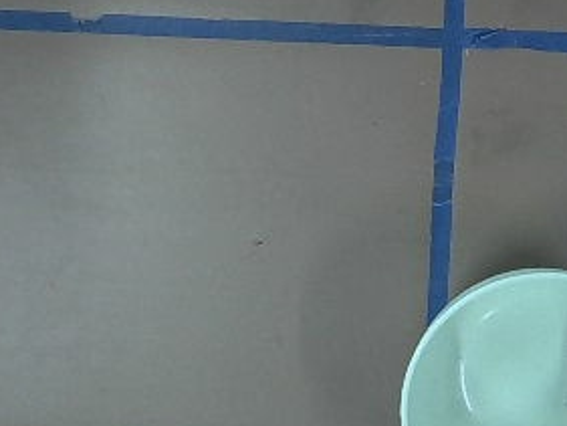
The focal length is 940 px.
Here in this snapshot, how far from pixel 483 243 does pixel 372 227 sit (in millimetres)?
58

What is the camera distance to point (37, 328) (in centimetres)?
51.8

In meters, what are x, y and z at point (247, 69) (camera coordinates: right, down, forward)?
(-0.018, -0.072, 0.471)

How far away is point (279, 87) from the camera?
471mm

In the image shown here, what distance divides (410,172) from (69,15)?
189 millimetres

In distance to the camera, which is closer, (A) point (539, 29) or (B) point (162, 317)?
(A) point (539, 29)

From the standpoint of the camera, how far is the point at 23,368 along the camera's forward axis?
1.722 ft

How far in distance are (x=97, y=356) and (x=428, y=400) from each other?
17.7 centimetres

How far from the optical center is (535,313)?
0.480 metres

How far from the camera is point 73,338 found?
0.517m

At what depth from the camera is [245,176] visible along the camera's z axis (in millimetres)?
485

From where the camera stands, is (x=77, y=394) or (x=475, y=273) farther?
(x=77, y=394)

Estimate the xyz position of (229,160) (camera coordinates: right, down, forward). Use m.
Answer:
(-0.028, -0.027, 0.483)

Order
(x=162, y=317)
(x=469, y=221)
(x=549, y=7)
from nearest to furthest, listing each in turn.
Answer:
(x=549, y=7) < (x=469, y=221) < (x=162, y=317)

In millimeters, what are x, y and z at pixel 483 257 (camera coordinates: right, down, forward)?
(103, 23, 480)

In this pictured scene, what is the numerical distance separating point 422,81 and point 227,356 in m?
0.178

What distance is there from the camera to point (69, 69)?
48.2 centimetres

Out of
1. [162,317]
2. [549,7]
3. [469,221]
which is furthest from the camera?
[162,317]

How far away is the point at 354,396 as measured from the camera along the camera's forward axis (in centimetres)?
50.7

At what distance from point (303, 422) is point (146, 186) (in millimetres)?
151

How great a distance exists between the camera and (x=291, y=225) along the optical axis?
19.22 inches

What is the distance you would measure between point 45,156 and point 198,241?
8.9cm
